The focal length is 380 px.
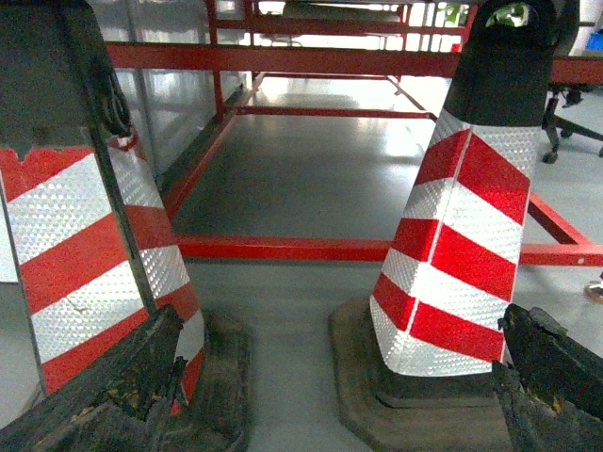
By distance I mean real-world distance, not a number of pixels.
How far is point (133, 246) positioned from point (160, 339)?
388mm

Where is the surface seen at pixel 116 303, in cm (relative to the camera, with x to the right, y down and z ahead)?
(-22.8, 8.0, 44.7)

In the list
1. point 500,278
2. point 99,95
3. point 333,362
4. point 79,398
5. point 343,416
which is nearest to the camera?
point 79,398

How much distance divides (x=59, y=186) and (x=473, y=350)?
0.602 m

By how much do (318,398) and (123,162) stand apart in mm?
516

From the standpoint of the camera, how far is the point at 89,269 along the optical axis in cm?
42.3

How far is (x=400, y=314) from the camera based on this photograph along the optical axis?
601mm

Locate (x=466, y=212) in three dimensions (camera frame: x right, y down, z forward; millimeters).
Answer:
(211, -32, 515)

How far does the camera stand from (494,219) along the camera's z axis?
52.0 centimetres

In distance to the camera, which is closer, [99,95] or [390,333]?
[99,95]

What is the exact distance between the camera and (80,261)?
420 millimetres

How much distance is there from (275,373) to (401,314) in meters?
0.288

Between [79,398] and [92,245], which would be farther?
[92,245]

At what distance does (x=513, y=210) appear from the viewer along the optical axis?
515mm

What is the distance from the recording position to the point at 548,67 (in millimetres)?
452

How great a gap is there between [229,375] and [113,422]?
0.639 meters

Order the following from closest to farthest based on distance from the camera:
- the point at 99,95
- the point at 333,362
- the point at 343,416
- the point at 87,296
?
the point at 99,95 → the point at 87,296 → the point at 343,416 → the point at 333,362

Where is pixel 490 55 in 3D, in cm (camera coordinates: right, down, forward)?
(21.1, -21.3, 44.6)

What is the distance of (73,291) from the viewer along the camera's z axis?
42.9cm

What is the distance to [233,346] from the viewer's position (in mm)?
719

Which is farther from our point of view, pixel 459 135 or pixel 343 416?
pixel 343 416

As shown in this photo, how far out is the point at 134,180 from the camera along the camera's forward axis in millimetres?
456

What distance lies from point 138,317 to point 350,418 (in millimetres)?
388
